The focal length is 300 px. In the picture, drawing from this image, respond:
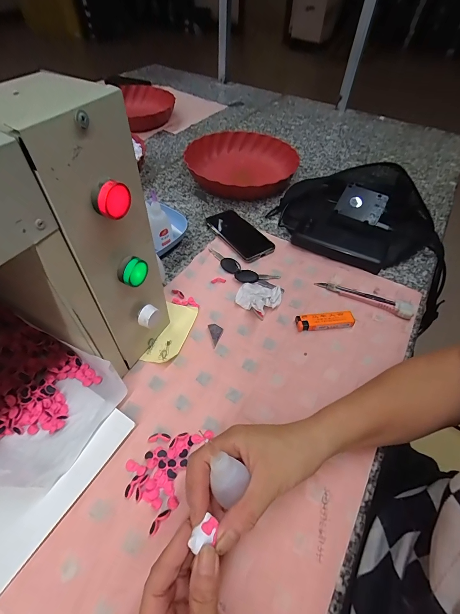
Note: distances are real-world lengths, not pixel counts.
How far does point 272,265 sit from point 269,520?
35.6cm

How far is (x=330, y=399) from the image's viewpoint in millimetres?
374

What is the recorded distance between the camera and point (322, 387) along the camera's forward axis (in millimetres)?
382

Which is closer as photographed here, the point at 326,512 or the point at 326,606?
the point at 326,606

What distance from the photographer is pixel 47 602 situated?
251 mm

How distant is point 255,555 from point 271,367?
0.191m

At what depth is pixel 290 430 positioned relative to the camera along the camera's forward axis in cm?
28.1

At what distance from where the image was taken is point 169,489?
0.301 metres

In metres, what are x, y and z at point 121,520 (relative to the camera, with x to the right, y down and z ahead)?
(-0.103, 0.202, 0.287)

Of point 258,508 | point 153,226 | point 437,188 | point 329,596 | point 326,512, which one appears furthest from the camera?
point 437,188

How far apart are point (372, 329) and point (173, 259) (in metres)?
0.334

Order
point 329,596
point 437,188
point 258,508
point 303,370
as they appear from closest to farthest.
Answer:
1. point 258,508
2. point 329,596
3. point 303,370
4. point 437,188

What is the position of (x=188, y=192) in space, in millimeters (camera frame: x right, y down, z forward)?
(-89, -247, 658)

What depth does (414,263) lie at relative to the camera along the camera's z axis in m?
0.534

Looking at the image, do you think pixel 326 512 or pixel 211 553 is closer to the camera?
pixel 211 553

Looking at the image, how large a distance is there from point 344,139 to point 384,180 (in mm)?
365

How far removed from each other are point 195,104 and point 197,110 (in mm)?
20

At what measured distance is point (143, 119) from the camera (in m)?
0.866

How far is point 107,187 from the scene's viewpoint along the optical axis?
8.79 inches

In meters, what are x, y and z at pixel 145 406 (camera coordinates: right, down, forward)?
(-0.099, 0.116, 0.356)

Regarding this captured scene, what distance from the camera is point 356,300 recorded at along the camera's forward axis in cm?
46.8

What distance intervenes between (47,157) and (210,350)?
0.280 metres

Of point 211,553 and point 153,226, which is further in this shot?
point 153,226
